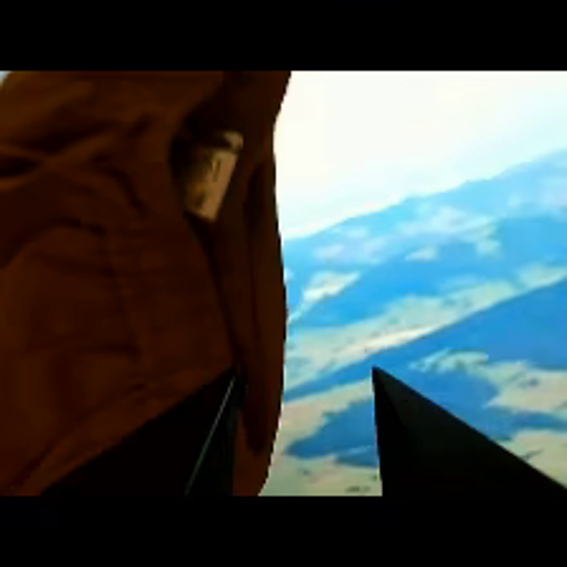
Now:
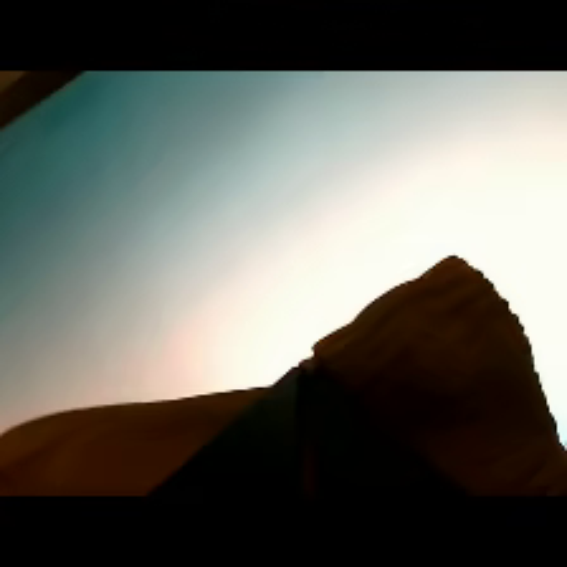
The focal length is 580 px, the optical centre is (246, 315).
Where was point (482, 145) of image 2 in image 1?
out of view
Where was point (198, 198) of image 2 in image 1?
out of view
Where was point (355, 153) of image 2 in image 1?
out of view
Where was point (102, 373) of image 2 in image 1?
out of view
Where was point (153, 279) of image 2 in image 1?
out of view
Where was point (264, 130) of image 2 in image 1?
out of view
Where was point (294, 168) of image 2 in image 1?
out of view
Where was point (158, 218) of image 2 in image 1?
out of view
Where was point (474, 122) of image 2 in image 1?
out of view
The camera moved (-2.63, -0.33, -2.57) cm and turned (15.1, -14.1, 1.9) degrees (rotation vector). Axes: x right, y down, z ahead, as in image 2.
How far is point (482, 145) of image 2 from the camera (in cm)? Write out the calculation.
Same point in image 1: out of view, so can't triangulate
Estimated depth ~ 41.8 cm
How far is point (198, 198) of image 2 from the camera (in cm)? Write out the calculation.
Same point in image 1: out of view, so can't triangulate
Estimated depth ~ 49.7 cm
